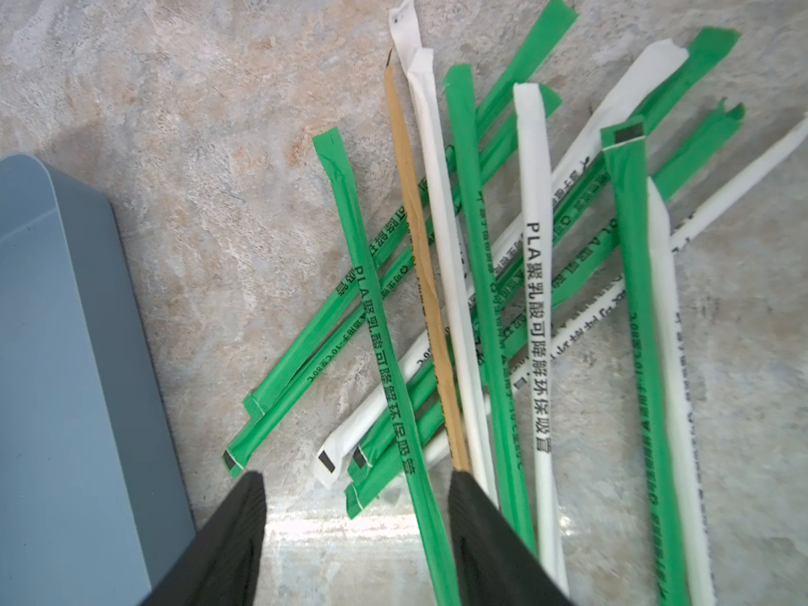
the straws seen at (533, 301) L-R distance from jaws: Right by 6.9 centimetres.
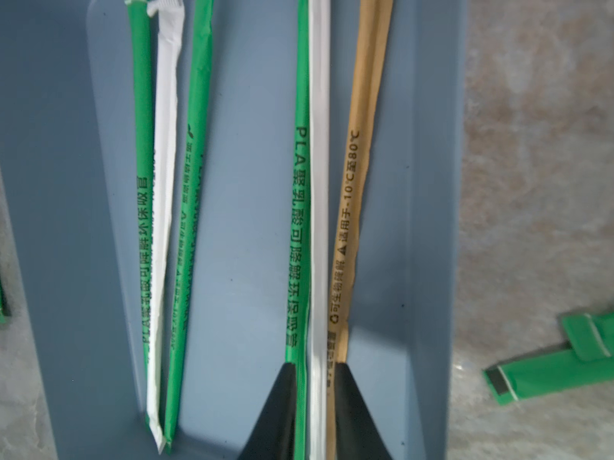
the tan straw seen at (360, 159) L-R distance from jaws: Right by 1.5 centimetres.
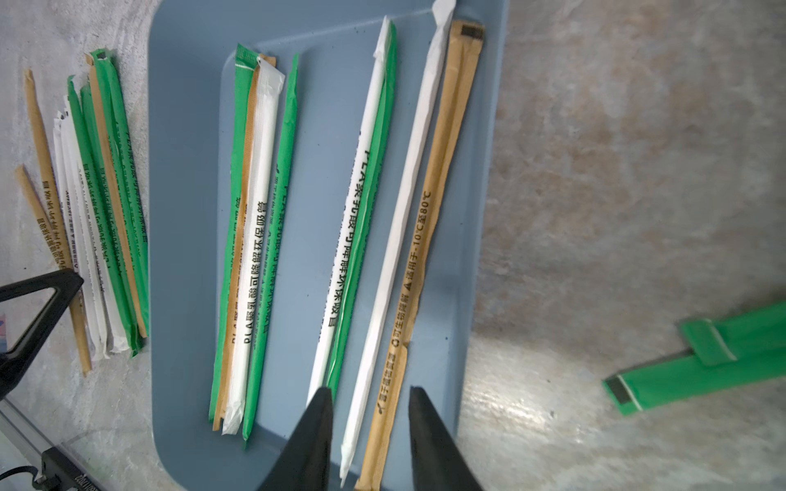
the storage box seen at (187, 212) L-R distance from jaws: Left by 12.5 centimetres.
